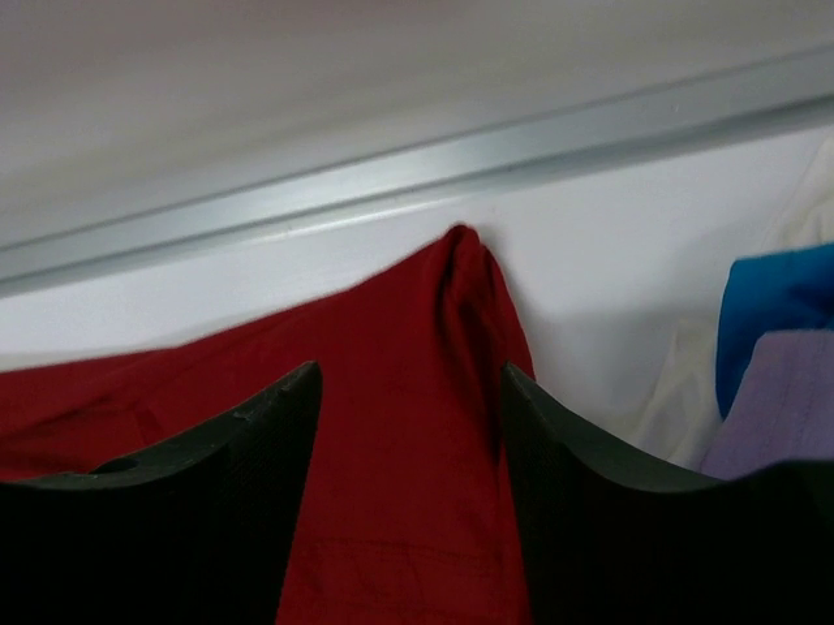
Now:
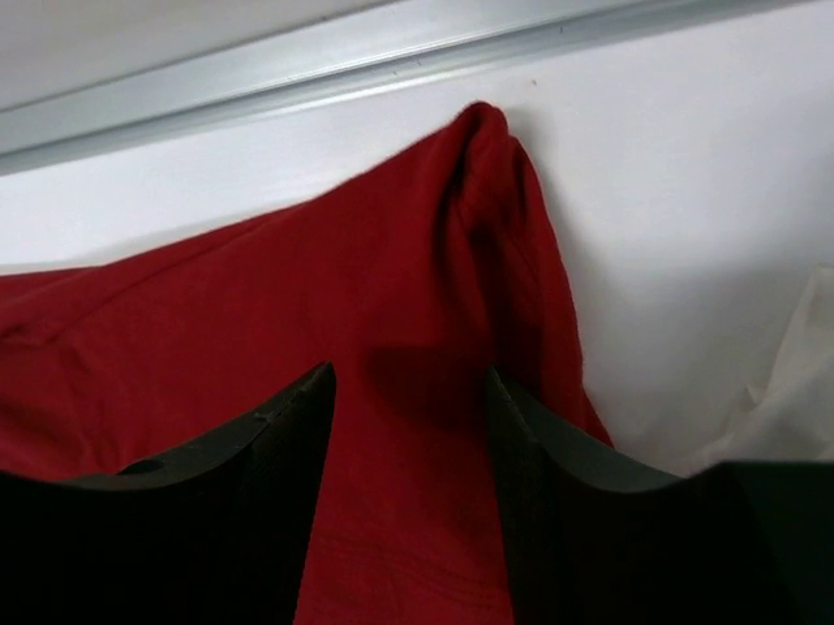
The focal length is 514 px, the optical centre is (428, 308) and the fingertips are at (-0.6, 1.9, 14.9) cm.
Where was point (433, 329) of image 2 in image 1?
[438, 377]
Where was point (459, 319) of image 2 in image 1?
[452, 367]
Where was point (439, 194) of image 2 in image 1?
[437, 284]
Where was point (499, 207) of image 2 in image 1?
[477, 290]
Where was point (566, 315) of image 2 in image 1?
[524, 359]
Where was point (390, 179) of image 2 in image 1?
[402, 274]
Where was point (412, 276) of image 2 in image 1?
[421, 341]
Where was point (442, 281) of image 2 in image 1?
[439, 342]
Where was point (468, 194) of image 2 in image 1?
[456, 283]
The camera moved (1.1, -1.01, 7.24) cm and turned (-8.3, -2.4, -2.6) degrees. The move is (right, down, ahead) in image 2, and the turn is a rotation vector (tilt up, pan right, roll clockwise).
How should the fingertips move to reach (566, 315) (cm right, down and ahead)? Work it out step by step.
Match in image 1: (524, 359)
Lens distortion: small
Without the rotation = (524, 359) rotated by (8.3, 2.4, 2.6) degrees = (545, 289)
Parallax in y = 289 - 315 = -26 px
Pixels from centre = 289 - 308 = -19 px
Depth = (focal length × move down - pixels from centre × move ahead) / parallax = (514 × (-1.01) - (-19) × 7.24) / (-26) = (-519.14 - (-137.56)) / (-26) = -381.58 / (-26) = 14.7 cm
Right of the camera = (x - centre x) × depth / focal length = (566 - 428) × 14.7 / 514 = 3.9 cm
Down from the camera = (y - centre y) × depth / focal length = (315 - 308) × 14.7 / 514 = 0.2 cm
From the fingertips = (right, down, depth) - fingertips = (3.9, 0.2, 14.7) - (-0.6, 1.9, 14.9) = (4.5, -1.7, -0.2) cm
Is that point where the fingertips would close? maybe
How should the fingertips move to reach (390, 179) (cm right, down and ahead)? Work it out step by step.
Match in image 1: (402, 274)
Lens distortion: small
Without the rotation = (402, 274) rotated by (8.3, 2.4, 2.6) degrees = (427, 197)
Parallax in x = 427 - 390 = 37 px
Pixels from centre = 427 - 428 = -1 px
Depth = (focal length × move right - pixels from centre × move ahead) / parallax = (514 × 1.1 - (-1) × 7.24) / 37 = (565.4 - (-7.24)) / 37 = 572.64 / 37 = 15.5 cm
Right of the camera = (x - centre x) × depth / focal length = (390 - 428) × 15.5 / 514 = -1.1 cm
Down from the camera = (y - centre y) × depth / focal length = (179 - 308) × 15.5 / 514 = -3.9 cm
From the fingertips = (right, down, depth) - fingertips = (-1.1, -3.9, 15.5) - (-0.6, 1.9, 14.9) = (-0.5, -5.8, 0.6) cm
Is that point where the fingertips would close? no
